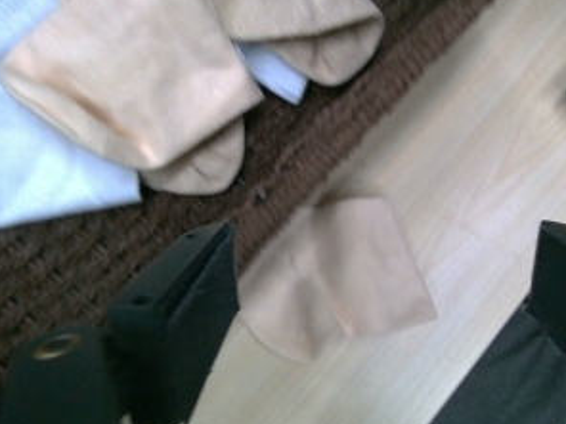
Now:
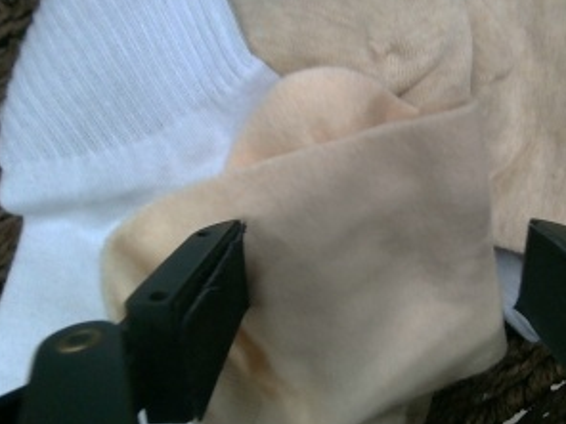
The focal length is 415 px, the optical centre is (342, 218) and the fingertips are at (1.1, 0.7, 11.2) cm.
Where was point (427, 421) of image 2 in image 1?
[243, 165]
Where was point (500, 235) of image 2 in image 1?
[239, 32]
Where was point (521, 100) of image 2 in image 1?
out of view
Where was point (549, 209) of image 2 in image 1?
[263, 10]
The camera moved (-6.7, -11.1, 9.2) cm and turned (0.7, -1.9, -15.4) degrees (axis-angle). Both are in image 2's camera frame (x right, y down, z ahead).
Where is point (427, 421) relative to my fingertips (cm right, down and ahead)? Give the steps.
Same point in image 1: (243, 165)
Lens distortion: small
Without the rotation = (243, 165) rotated by (-0.7, 1.9, 15.4) degrees = (274, 148)
Shift in y = 148 - 421 = -273 px
Pixels from centre = 148 - 218 = -70 px
Depth = (focal length * move down - pixels from centre * move ahead) / shift = (415 * (-11.1) - (-70) * 9.2) / (-273) = (-4606.5 - (-644)) / (-273) = -3962.5 / (-273) = 14.5 cm
Right of the camera = (x - centre x) * depth / focal length = (427 - 342) * 14.5 / 415 = 3.0 cm
Down from the camera = (y - centre y) * depth / focal length = (421 - 218) * 14.5 / 415 = 7.1 cm
Offset = (right, down, depth) - fingertips = (3.0, 7.1, 14.5) - (1.1, 0.7, 11.2) = (1.9, 6.4, 3.3) cm
Would closing now pinch that exact spot? no
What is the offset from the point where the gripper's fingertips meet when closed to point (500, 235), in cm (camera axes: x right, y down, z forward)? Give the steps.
Same point in image 1: (239, 32)
Lens distortion: small
Without the rotation = (239, 32) rotated by (-0.7, 1.9, 15.4) degrees = (306, 20)
Shift in y = 20 - 235 = -215 px
Pixels from centre = 20 - 218 = -198 px
Depth = (focal length * move down - pixels from centre * move ahead) / shift = (415 * (-11.1) - (-198) * 9.2) / (-215) = (-4606.5 - (-1821.6)) / (-215) = -2784.9 / (-215) = 13.0 cm
Right of the camera = (x - centre x) * depth / focal length = (500 - 342) * 13.0 / 415 = 4.9 cm
Down from the camera = (y - centre y) * depth / focal length = (235 - 218) * 13.0 / 415 = 0.5 cm
Offset = (right, down, depth) - fingertips = (4.9, 0.5, 13.0) - (1.1, 0.7, 11.2) = (3.8, -0.2, 1.8) cm
Would closing now pinch that exact spot? no
